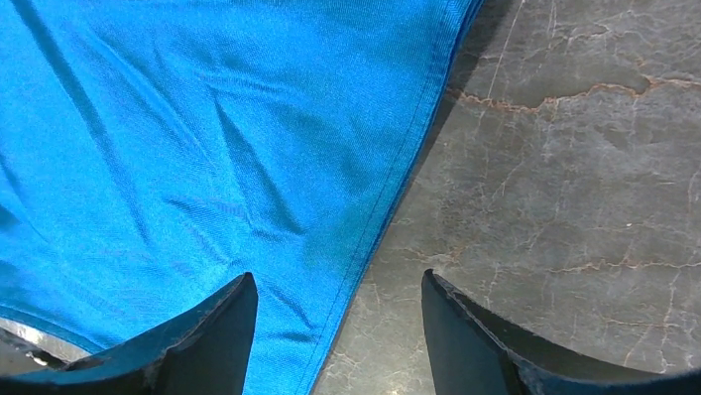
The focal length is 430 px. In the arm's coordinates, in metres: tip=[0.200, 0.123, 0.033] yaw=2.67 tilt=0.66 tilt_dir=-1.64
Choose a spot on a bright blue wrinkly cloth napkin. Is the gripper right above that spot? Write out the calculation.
Bright blue wrinkly cloth napkin: at (174, 138)
Going straight down, the gripper lands at: (358, 257)
Error right in the picture ≈ -0.081 m
Error up in the picture ≈ 0.046 m
Picture right, in the arm's axes = (cos(yaw), sin(yaw)) = (cos(2.67), sin(2.67)) = (-0.891, 0.454)
Picture up, in the arm's axes = (-sin(yaw), cos(yaw)) = (-0.454, -0.891)
Move = error right × picture right + error up × picture up = -0.081 × (-0.891, 0.454) + 0.046 × (-0.454, -0.891) = (0.051, -0.078) m
Goal = tip + move = (0.200, 0.123) + (0.051, -0.078) = (0.251, 0.045) m
Length of the move = √(0.051² + (-0.078)²) = 0.093 m
Lined up (within 0.02 m)? 0.093 ≥ 0.02, so no
